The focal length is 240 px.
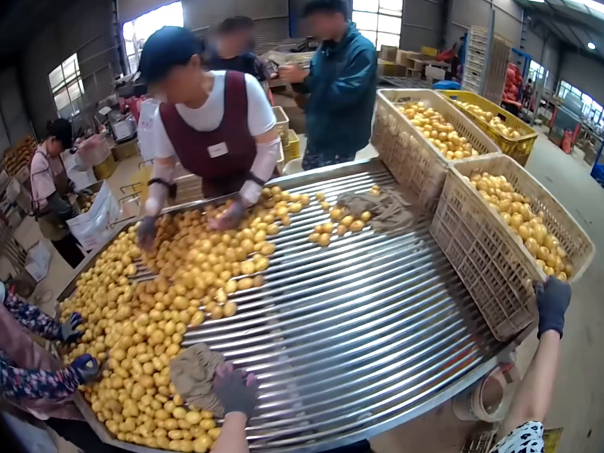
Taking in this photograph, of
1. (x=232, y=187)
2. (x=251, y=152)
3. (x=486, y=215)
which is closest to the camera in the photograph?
(x=486, y=215)

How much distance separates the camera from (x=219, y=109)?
699mm

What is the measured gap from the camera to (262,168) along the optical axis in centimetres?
85.0

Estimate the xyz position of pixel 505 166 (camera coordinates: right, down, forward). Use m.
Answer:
(0.767, -0.223, 0.662)

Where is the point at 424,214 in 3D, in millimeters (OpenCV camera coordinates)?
(473, -43, 861)

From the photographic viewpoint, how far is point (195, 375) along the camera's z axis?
0.500m

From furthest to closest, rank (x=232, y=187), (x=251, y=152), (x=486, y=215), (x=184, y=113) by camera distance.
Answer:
(x=232, y=187) → (x=251, y=152) → (x=184, y=113) → (x=486, y=215)

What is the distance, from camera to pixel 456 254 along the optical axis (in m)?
0.687

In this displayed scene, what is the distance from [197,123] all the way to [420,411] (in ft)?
3.418

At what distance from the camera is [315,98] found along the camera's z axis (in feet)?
3.665

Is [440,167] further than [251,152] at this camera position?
No

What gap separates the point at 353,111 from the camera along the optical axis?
1.192 meters

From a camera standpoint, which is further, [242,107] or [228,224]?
[228,224]

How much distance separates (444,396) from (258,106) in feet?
3.286

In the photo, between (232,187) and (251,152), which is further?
(232,187)

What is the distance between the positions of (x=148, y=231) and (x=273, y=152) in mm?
584

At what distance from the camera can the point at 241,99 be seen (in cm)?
70.4

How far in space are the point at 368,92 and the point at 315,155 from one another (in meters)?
0.574

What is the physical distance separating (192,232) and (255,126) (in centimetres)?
48.0

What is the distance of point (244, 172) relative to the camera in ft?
2.961

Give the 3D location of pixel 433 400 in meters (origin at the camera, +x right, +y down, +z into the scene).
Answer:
(0.306, 0.426, 0.410)

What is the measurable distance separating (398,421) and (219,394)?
0.445 meters

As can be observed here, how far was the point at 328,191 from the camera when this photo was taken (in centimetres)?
104.0
